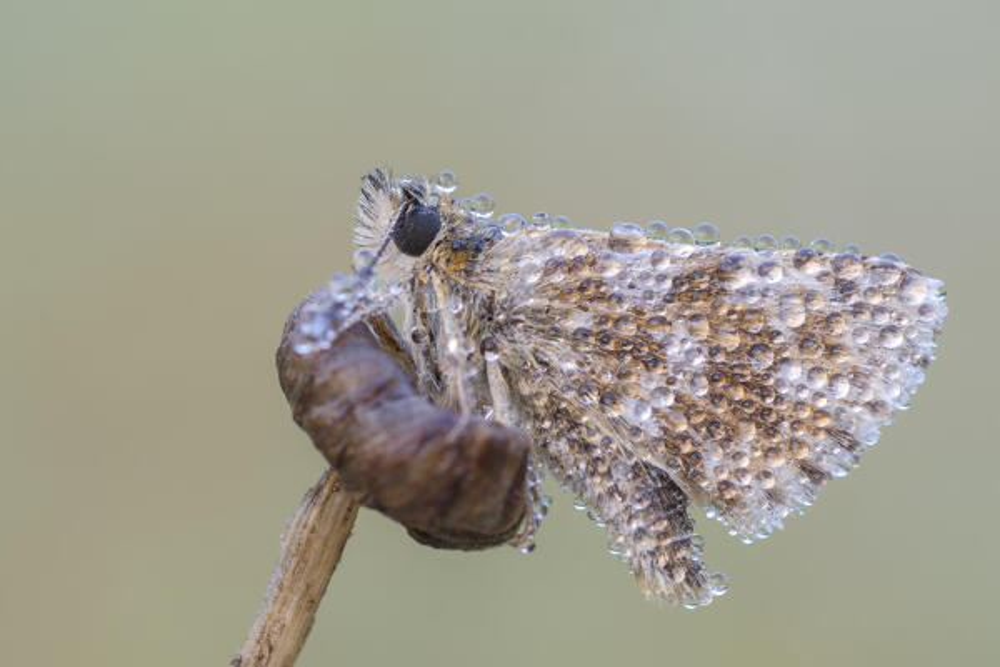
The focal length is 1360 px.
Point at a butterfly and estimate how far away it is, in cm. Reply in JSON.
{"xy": [640, 359], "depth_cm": 3.9}
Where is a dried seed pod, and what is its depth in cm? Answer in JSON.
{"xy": [404, 439], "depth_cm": 3.2}
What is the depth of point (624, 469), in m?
0.040
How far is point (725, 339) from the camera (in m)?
0.039
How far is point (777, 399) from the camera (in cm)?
3.9
